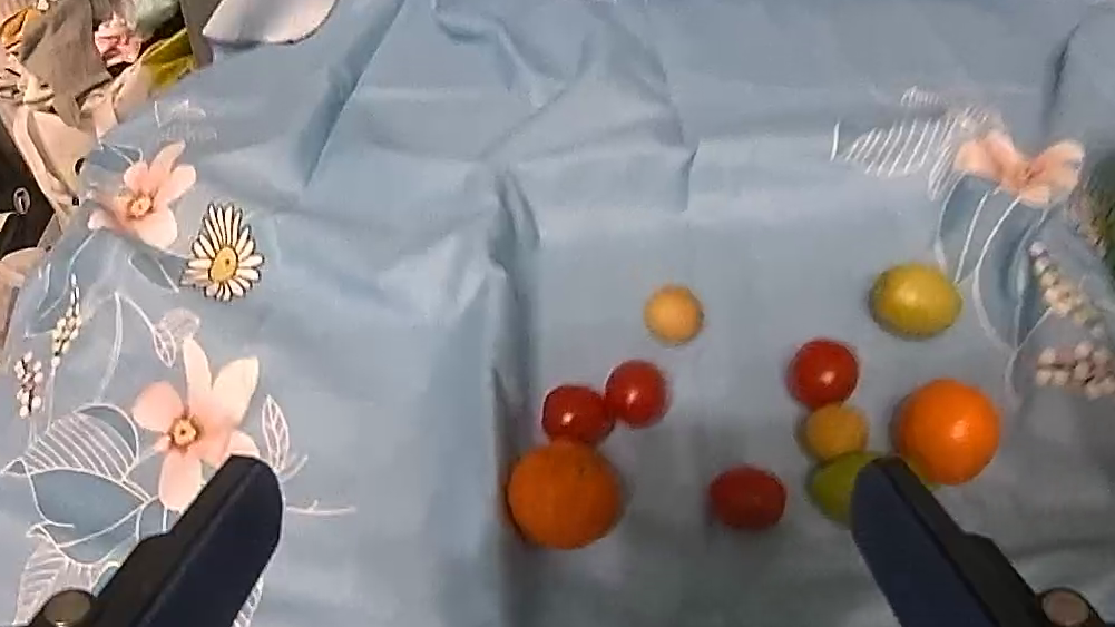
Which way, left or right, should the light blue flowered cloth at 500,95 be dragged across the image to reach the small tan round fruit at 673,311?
right

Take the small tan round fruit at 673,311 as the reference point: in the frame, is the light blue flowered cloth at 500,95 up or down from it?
up

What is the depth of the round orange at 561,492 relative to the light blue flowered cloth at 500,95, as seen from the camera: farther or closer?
closer

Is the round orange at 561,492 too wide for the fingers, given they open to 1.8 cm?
yes

